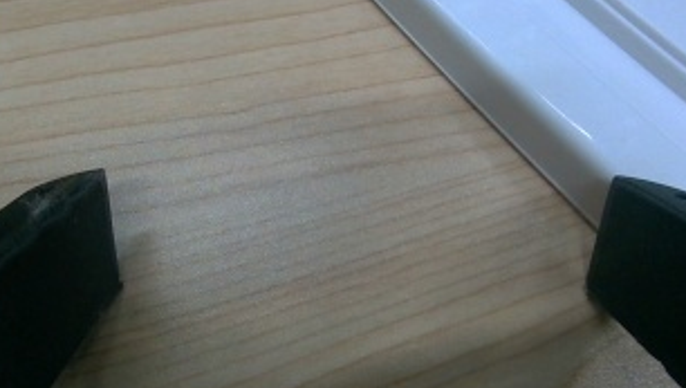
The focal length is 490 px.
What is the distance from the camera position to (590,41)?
0.12 meters

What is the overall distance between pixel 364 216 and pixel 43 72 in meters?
0.09

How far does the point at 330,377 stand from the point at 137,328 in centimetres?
3.9

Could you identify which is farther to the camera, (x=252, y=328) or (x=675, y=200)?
(x=252, y=328)

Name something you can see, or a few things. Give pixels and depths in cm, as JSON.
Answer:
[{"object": "white lid", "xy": [552, 52], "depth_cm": 11.3}]

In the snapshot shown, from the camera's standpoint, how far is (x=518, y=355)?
0.10 meters

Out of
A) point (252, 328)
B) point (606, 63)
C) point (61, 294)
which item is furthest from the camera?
point (606, 63)

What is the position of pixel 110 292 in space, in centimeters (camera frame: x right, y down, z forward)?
(-4.1, 1.7, 8.3)

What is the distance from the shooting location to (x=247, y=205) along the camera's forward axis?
106 mm

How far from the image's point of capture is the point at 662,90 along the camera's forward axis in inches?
4.70

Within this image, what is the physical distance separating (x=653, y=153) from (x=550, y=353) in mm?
46

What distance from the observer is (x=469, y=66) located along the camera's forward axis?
114mm

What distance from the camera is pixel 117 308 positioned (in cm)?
9.6

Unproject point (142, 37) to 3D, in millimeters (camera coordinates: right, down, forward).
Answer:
(-52, -41, 121)

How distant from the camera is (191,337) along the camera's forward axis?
0.10 meters

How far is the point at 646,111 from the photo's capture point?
4.48 inches

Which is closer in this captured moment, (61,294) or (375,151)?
(61,294)
